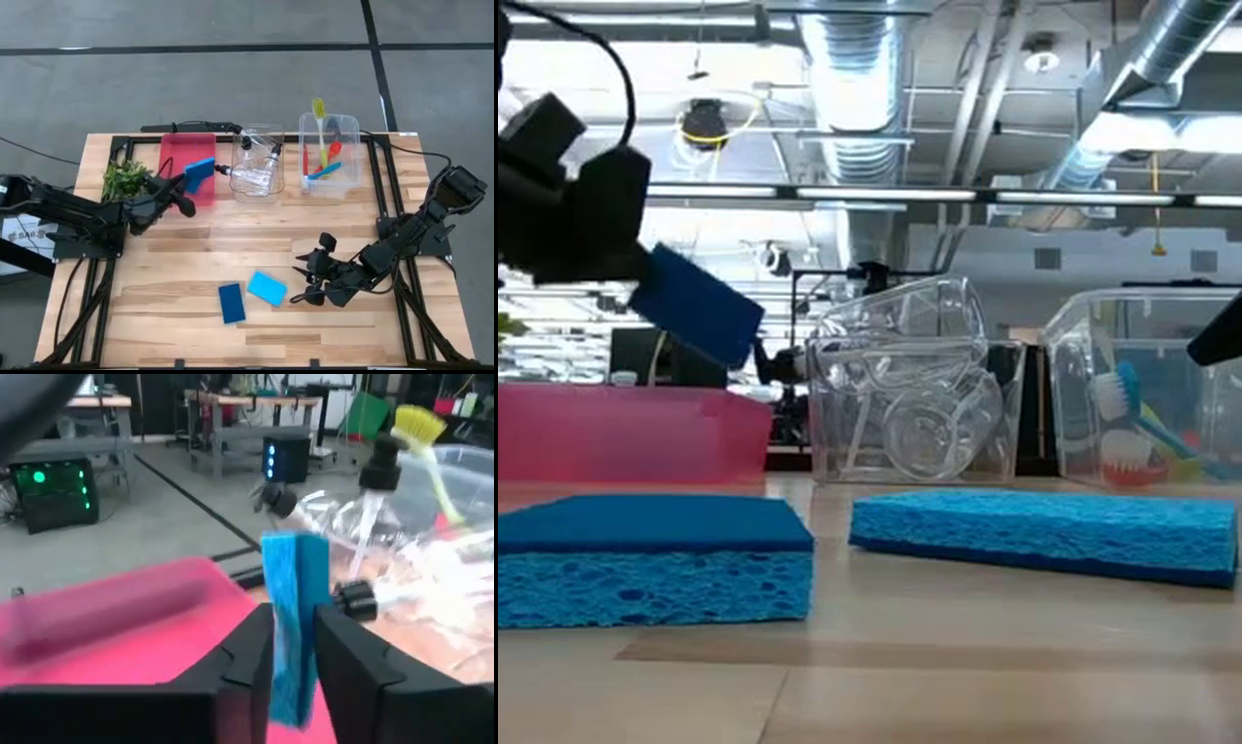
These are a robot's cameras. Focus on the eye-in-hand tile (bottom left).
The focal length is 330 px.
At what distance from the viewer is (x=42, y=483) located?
2.491 m

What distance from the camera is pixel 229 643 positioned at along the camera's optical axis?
0.248ft

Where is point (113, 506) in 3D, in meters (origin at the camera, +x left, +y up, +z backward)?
(1.097, 0.439, -2.815)

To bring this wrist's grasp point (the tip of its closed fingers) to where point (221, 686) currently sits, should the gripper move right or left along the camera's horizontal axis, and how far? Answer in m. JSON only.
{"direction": "left", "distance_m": 0.020}

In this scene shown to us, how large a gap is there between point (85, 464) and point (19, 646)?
2.619m

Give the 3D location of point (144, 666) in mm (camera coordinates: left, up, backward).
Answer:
(86, -91, -286)

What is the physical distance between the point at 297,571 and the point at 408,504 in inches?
16.11

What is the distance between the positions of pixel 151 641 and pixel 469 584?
0.865 feet

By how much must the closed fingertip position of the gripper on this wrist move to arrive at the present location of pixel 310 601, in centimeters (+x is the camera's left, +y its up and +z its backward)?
(-0.4, 0.7, 0.4)

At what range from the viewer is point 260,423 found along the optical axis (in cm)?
380.9

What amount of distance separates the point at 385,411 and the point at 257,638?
534.3cm

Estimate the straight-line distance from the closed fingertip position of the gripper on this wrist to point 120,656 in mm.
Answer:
235

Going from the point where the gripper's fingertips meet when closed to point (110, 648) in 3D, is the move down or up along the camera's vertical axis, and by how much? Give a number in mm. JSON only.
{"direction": "down", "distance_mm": 61}

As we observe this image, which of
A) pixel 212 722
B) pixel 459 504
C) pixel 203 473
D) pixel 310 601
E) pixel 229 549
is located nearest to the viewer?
pixel 212 722

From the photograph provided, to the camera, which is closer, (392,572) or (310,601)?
(310,601)

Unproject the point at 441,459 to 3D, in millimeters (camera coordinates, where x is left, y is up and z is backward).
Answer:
(-294, 151, -488)

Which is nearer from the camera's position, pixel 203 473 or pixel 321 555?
pixel 321 555

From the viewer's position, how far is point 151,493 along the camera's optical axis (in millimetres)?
3116

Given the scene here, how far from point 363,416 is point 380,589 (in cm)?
522.3

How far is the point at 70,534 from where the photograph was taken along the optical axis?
2316mm

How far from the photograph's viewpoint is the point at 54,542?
219.8 cm

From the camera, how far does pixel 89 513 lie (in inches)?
101.99

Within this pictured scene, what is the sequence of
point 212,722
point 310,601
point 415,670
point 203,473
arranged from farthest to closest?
1. point 203,473
2. point 310,601
3. point 415,670
4. point 212,722

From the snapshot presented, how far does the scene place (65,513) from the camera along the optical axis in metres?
2.514

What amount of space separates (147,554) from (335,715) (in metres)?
2.138

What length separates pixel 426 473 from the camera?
400 mm

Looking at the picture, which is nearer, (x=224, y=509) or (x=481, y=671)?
(x=481, y=671)
